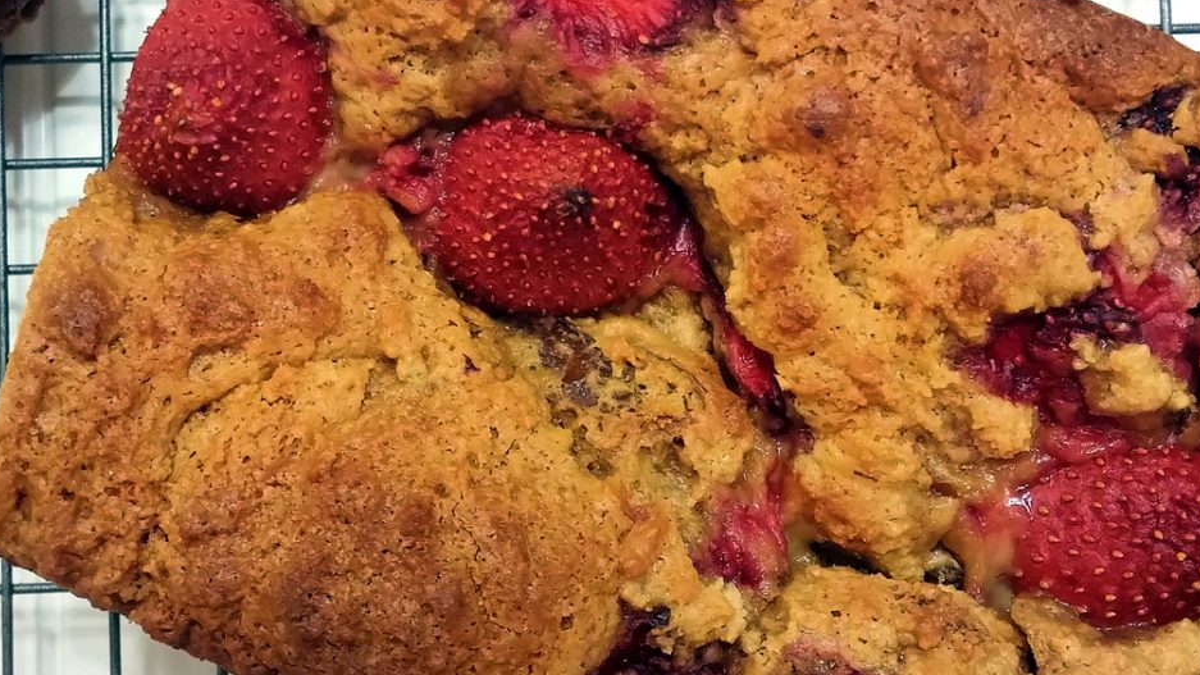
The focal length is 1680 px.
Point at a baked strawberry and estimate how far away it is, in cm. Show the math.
Position in the image: (533, 215)
Opposite edges: (375, 179), (670, 245)
Size in pixels = sqrt((670 - 375)^2 + (245 - 179)^2) = 302 px
True size: about 4.4 cm
Distance from the camera = focal length * true size / size in pixels = 1680 * 4.4 / 302 = 24.5 cm
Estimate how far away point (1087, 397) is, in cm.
24.3
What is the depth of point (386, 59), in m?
0.244
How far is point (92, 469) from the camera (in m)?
0.241
